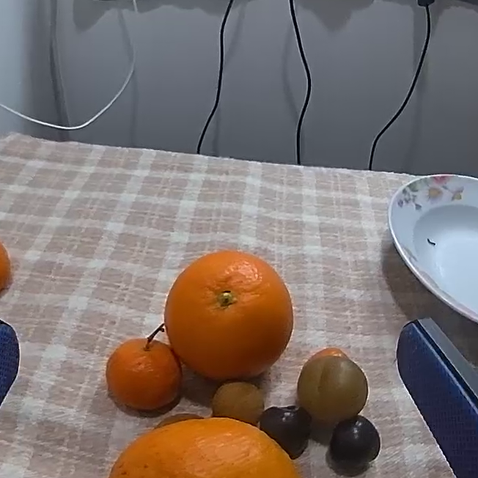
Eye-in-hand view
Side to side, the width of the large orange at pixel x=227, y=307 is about 59 mm.
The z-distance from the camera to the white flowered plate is 320 mm.
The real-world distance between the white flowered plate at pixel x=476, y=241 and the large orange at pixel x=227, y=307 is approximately 246 mm.
